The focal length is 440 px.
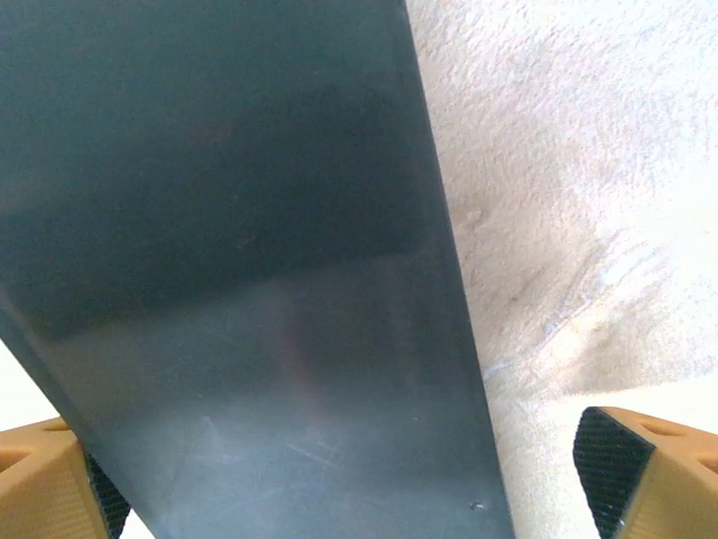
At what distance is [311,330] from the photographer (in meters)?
0.072

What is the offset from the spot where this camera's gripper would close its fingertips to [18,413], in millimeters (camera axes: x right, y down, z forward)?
(-84, 0, 11)

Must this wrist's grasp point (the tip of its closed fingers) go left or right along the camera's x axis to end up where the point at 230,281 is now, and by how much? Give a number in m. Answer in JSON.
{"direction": "left", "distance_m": 0.021}

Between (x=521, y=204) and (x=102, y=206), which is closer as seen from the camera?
(x=102, y=206)

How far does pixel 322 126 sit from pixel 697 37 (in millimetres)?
62

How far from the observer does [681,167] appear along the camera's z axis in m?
0.079

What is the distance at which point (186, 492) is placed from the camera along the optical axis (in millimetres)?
83

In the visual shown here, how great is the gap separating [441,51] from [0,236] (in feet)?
0.233

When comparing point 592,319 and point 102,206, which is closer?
point 102,206

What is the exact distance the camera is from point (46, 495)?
0.221 feet

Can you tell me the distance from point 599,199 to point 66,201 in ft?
0.288

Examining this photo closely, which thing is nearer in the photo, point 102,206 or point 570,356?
point 102,206

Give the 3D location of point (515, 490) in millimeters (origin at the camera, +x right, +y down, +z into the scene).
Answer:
(41, 59, 116)

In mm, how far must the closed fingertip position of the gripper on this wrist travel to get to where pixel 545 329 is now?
45

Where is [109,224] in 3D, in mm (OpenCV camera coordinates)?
(-36, -6, 62)

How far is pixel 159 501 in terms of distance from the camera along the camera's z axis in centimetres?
8.3

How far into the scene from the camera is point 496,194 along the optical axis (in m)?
0.081

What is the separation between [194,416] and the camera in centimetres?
7.6

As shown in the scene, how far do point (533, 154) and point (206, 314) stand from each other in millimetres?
62

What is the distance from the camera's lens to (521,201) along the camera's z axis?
0.268 feet

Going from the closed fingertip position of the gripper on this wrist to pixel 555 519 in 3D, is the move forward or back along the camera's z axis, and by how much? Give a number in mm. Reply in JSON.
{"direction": "forward", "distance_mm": 28}

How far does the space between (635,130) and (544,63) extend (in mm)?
21

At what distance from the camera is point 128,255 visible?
0.064 m

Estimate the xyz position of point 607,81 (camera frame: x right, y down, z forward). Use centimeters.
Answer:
(4.1, -3.1, 7.2)
